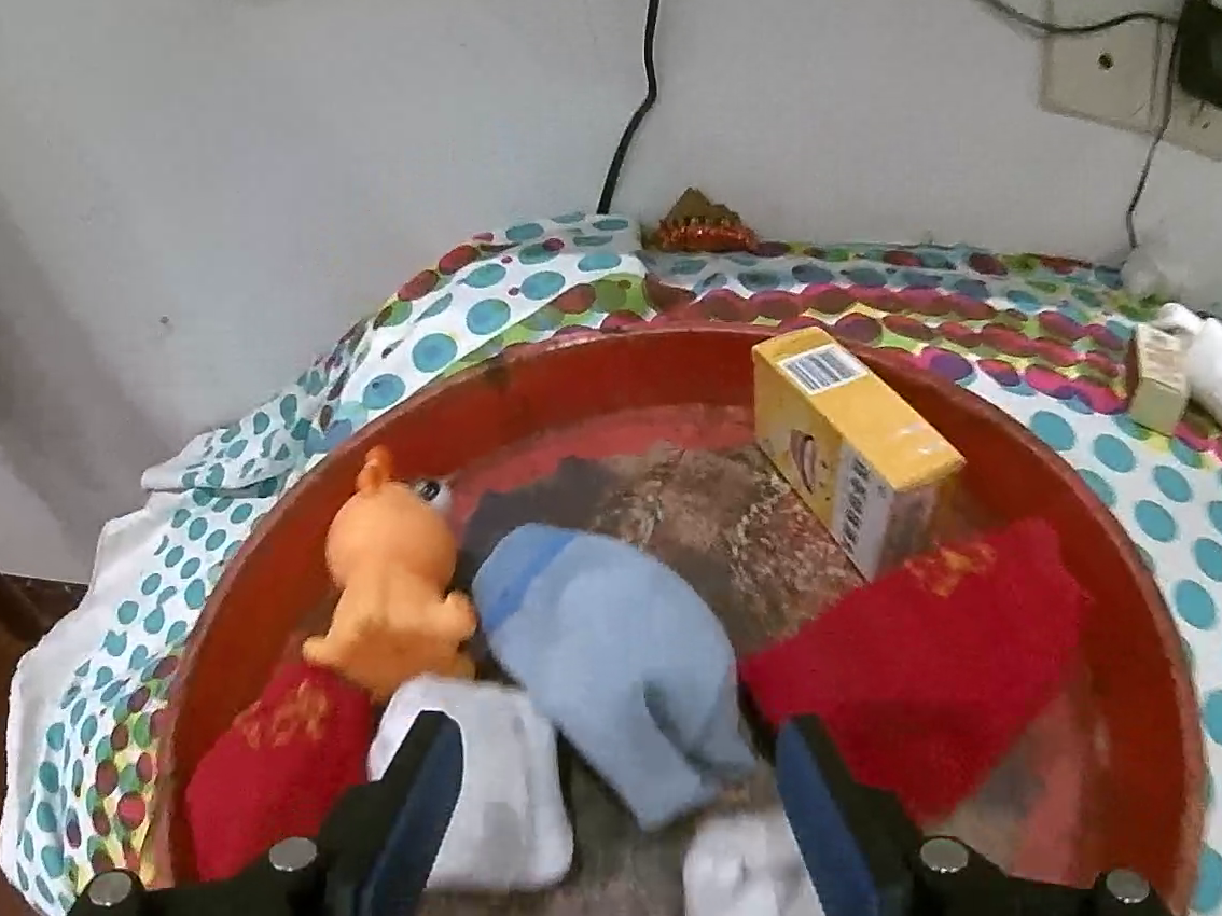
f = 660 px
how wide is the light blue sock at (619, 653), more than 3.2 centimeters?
Yes.
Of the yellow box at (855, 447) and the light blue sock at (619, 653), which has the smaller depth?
The light blue sock.
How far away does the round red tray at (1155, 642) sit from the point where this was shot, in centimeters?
15.1 centimeters.
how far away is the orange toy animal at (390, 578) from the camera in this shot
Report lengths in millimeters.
192 millimeters.
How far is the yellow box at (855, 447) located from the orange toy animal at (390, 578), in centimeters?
14.8 centimeters.
